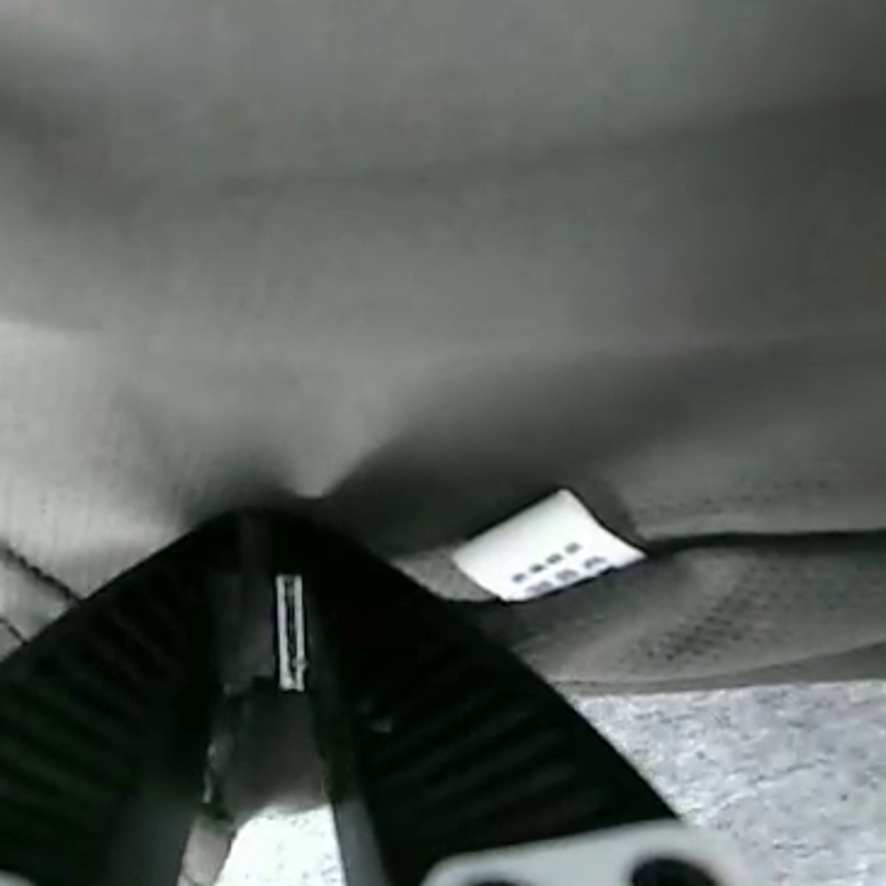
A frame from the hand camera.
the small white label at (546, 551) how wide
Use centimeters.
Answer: Best guess: 2.0 centimeters.
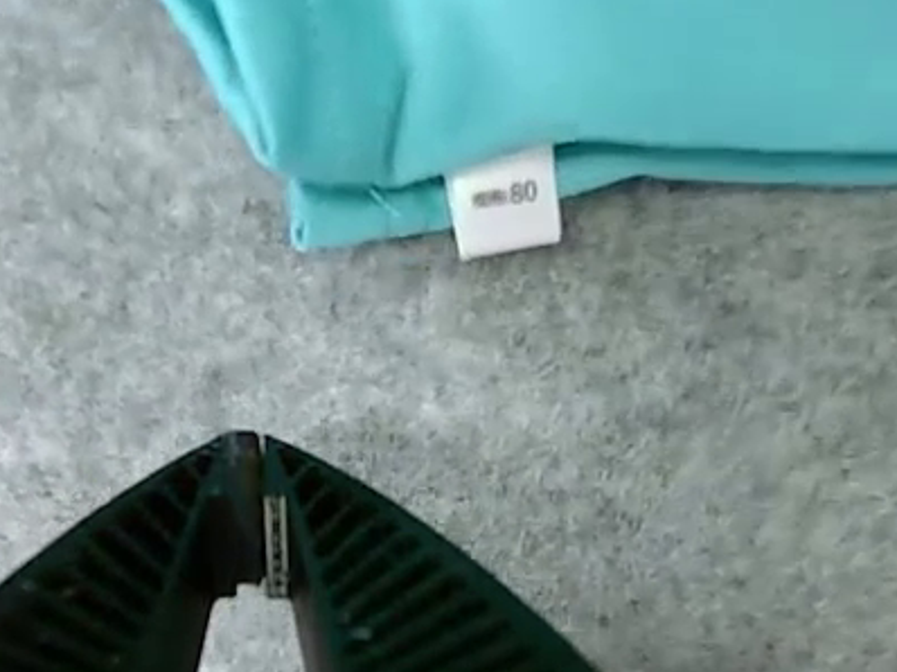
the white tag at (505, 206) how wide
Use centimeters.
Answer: Best guess: 1.5 centimeters.
